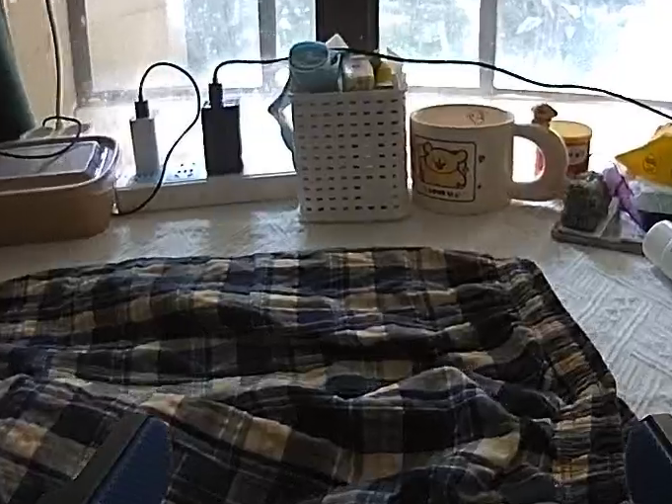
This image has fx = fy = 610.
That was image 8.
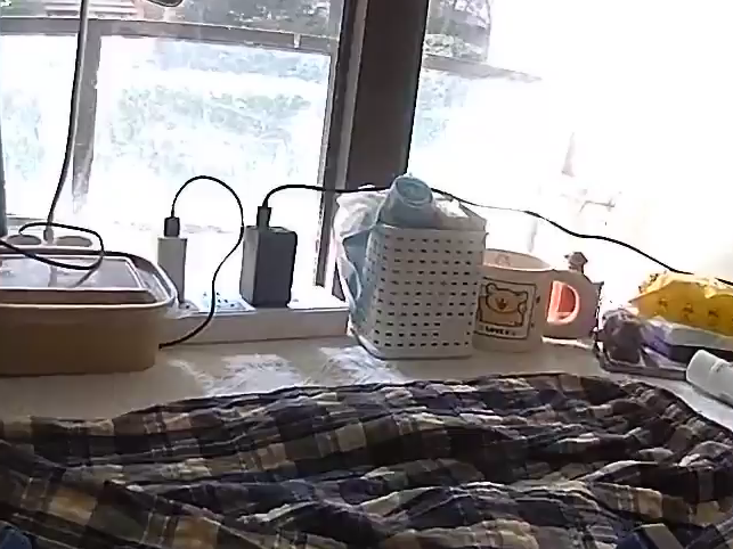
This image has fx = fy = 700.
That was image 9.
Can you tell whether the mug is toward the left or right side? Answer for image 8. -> right
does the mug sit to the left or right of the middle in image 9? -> right
